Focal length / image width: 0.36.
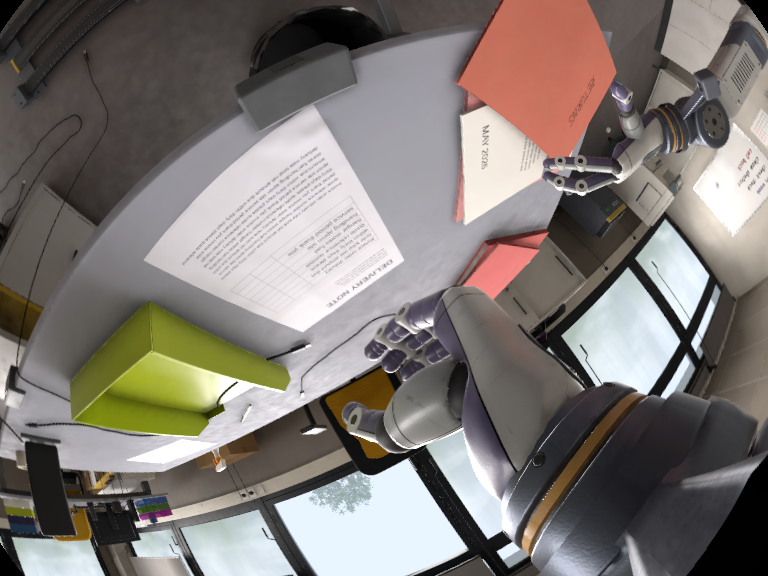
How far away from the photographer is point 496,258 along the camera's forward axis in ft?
1.96

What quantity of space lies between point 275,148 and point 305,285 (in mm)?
201

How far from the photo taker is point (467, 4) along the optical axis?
0.65 metres

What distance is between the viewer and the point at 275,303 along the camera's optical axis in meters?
0.36

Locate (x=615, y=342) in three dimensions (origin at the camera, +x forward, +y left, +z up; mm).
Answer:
(2003, -2245, -529)

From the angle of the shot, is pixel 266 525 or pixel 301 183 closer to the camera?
pixel 301 183

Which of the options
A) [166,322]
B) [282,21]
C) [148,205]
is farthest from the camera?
[282,21]

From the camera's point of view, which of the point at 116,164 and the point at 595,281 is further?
the point at 595,281

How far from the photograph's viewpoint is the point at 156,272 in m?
0.21

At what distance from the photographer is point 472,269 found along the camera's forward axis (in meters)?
0.59

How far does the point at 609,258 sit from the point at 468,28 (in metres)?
3.17

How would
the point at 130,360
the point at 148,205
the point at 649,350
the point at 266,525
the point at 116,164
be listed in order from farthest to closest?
the point at 649,350 → the point at 266,525 → the point at 116,164 → the point at 130,360 → the point at 148,205

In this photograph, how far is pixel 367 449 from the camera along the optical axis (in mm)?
1401

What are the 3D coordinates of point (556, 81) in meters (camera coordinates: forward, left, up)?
(0.247, -0.230, 0.275)

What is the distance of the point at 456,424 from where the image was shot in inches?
3.57

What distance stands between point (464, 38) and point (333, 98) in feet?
0.47

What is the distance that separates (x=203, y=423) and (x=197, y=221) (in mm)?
509

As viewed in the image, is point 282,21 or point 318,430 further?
point 318,430

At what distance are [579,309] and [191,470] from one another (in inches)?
168.45

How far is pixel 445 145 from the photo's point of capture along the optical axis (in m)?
0.29

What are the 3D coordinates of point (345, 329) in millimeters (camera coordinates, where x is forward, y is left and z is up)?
(536, 75, -81)

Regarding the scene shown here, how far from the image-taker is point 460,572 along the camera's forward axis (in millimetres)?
1286

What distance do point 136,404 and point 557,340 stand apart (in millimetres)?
2677
